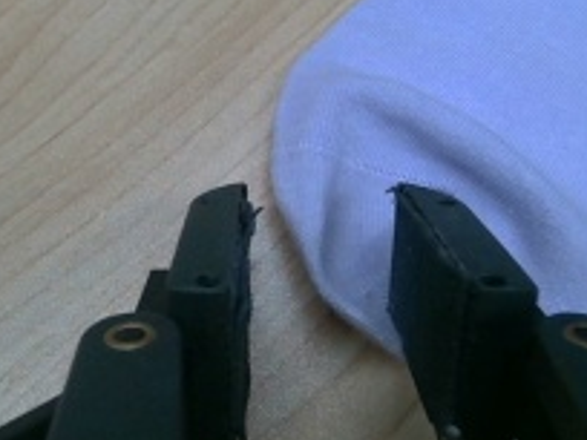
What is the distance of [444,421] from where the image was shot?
79 millimetres

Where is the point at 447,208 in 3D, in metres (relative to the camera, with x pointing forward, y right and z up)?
(0.089, 0.021, 0.002)

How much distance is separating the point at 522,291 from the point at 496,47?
72 mm

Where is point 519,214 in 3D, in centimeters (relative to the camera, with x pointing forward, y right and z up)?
(10.4, 3.7, 0.1)

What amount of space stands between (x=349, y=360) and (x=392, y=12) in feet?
0.234

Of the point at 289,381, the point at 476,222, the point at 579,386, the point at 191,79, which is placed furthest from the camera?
the point at 191,79

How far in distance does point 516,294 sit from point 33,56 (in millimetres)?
104

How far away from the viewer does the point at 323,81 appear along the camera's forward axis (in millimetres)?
114

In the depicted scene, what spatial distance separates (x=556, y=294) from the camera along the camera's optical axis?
0.331 feet

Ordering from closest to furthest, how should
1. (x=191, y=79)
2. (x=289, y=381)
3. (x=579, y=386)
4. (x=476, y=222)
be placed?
(x=579, y=386), (x=476, y=222), (x=289, y=381), (x=191, y=79)

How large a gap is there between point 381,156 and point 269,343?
38 millimetres

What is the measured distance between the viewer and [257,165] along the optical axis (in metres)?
0.115

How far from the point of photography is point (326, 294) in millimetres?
105

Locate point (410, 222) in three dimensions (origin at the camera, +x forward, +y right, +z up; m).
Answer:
(0.089, 0.016, 0.000)

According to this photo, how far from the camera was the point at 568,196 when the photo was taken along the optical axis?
108 mm

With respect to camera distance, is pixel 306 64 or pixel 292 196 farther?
pixel 306 64

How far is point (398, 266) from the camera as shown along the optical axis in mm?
93

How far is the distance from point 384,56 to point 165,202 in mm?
51

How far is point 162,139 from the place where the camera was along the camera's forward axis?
4.79 inches

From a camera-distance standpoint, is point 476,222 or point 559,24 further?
point 559,24

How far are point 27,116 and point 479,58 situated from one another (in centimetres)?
9.0

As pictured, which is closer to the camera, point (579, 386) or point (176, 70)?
point (579, 386)

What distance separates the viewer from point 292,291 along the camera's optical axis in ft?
0.354
